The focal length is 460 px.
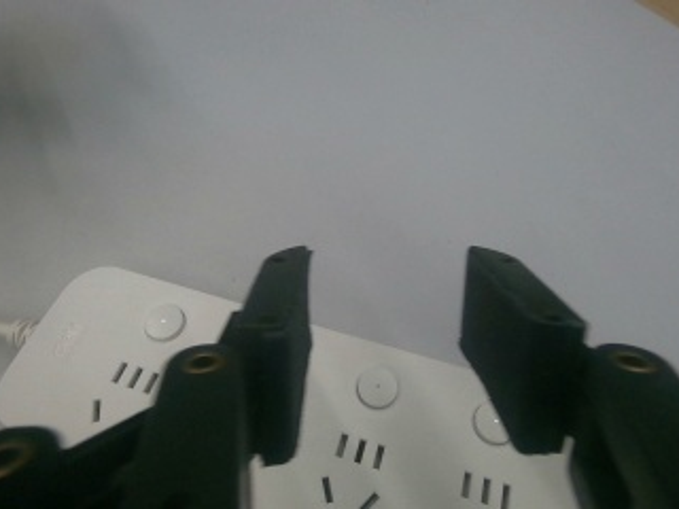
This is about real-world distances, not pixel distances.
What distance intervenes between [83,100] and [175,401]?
0.962ft

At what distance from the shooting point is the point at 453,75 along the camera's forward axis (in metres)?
0.313

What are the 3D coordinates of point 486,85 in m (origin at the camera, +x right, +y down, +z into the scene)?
(0.098, -0.113, 0.307)

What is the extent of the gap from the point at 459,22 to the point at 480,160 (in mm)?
142

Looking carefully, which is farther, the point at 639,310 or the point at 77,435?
the point at 639,310

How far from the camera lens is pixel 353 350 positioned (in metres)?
0.172

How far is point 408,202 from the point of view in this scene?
25.2cm

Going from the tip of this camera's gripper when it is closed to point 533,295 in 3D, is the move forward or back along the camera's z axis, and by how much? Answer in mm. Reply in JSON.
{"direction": "back", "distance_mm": 32}

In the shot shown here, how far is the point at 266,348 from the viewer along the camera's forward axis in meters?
0.071

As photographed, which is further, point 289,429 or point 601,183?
point 601,183

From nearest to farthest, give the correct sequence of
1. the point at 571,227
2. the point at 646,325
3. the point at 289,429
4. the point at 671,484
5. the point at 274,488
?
the point at 671,484
the point at 289,429
the point at 274,488
the point at 646,325
the point at 571,227

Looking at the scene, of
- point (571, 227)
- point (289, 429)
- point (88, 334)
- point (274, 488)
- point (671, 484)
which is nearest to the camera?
point (671, 484)

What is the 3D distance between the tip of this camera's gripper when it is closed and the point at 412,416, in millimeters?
71

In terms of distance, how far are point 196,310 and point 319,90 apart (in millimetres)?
182

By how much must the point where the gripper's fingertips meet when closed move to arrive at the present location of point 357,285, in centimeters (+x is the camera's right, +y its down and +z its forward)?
(0.1, 0.8, 11.2)

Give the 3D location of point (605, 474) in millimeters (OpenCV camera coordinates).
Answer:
(36, 30, 62)

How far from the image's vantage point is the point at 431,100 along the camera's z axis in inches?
11.75

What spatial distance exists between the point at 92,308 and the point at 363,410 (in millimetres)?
112

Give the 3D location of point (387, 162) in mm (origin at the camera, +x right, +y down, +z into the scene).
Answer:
(28, -54, 268)

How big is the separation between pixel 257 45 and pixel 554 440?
32.0 cm

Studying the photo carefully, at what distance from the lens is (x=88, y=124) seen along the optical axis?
280 millimetres

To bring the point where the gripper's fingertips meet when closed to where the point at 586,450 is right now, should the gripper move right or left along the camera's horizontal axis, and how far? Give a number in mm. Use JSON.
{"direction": "right", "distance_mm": 28}

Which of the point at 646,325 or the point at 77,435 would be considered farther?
the point at 646,325

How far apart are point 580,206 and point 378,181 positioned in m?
0.112

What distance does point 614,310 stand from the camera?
0.221 meters

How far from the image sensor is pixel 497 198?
0.256 m

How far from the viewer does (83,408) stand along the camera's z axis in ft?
0.524
